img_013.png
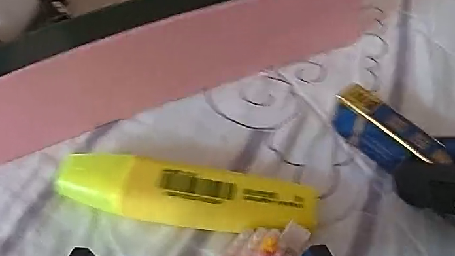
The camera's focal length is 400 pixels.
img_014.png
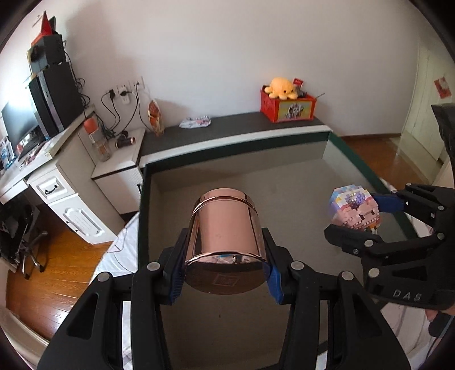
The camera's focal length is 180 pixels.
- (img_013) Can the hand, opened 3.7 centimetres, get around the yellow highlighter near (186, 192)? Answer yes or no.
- Yes.
